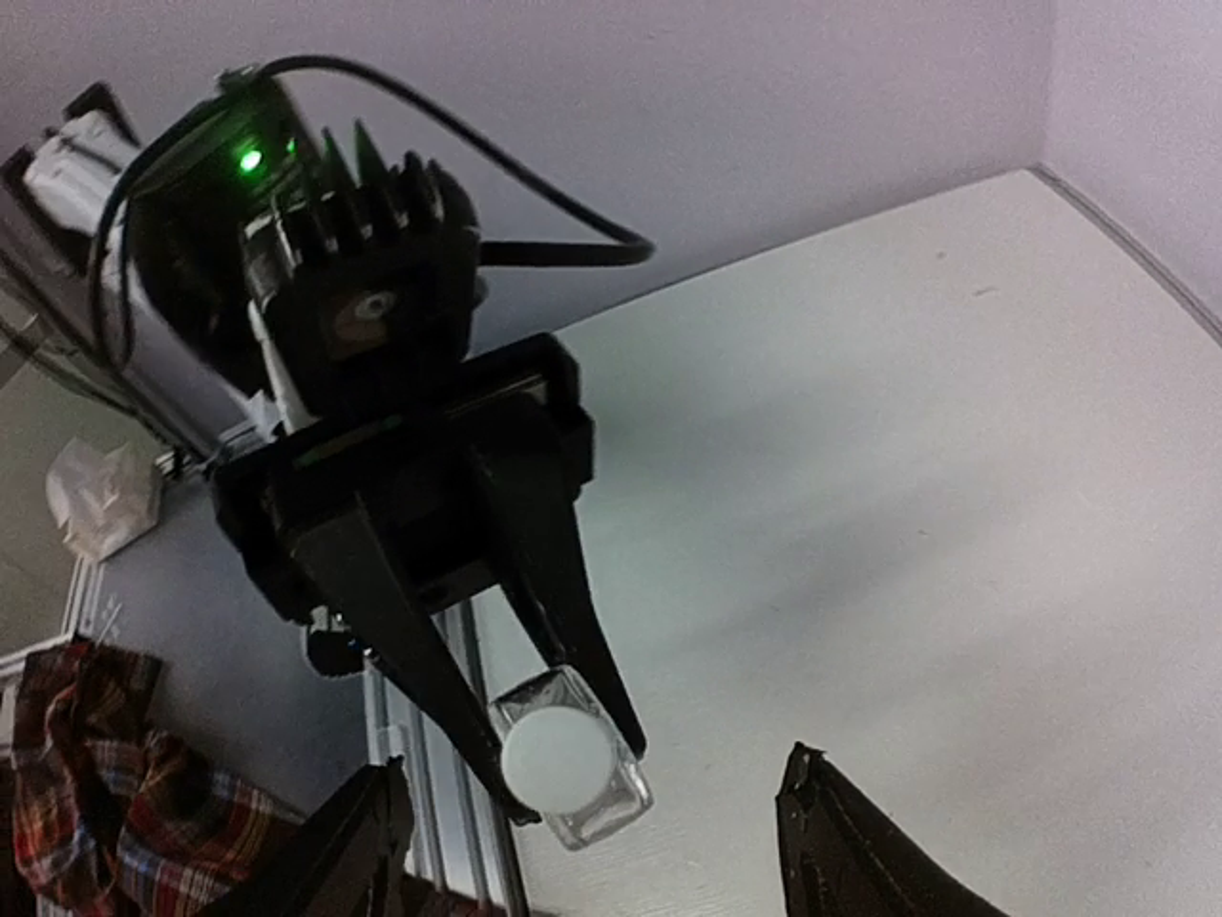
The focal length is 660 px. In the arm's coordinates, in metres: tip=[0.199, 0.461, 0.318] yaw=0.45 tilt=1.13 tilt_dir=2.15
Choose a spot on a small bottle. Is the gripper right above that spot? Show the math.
Small bottle: pixel (569, 765)
Spot straight below the gripper: (654, 812)
Error right in the picture ≈ -0.013 m
Error up in the picture ≈ 0.008 m
Picture right, in the arm's axes = (cos(yaw), sin(yaw)) = (cos(0.45), sin(0.45)) = (0.900, 0.435)
Picture up, in the arm's axes = (-sin(yaw), cos(yaw)) = (-0.435, 0.900)
Move = error right × picture right + error up × picture up = -0.013 × (0.900, 0.435) + 0.008 × (-0.435, 0.900) = (-0.015, 0.002) m
Target = tip + move = (0.199, 0.461) + (-0.015, 0.002) = (0.184, 0.463) m
Length of the move = √((-0.015)² + 0.002²) = 0.015 m
Lined up (within 0.02 m)? 0.015 < 0.02, so yes
